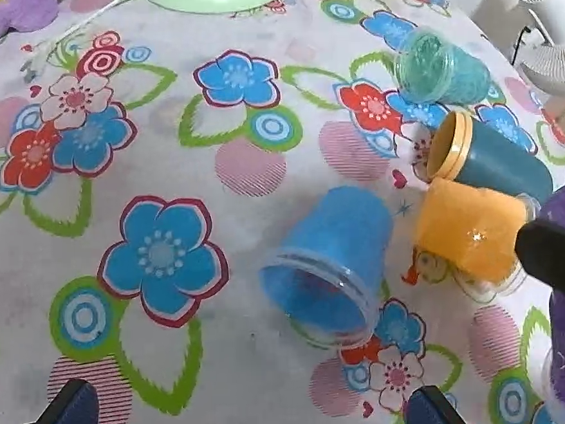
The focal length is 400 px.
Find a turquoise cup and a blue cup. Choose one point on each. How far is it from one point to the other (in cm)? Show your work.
Turquoise cup: at (439, 68), depth ≈ 28.8 cm
Blue cup: at (329, 265), depth ≈ 19.1 cm
Offset in the image plane ≈ 22.0 cm
Depth offset = 28.8 - 19.1 = 9.7 cm
Straight-line distance = √(offset in the image plane² + depth offset²) = √(22.0² + 9.7²) = 24.0 cm
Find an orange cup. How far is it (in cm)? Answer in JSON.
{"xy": [470, 239], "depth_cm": 23.6}
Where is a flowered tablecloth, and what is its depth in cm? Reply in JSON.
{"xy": [150, 403], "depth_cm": 22.9}
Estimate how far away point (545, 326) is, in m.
0.27
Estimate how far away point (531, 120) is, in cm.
35.9
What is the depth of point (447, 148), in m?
0.29
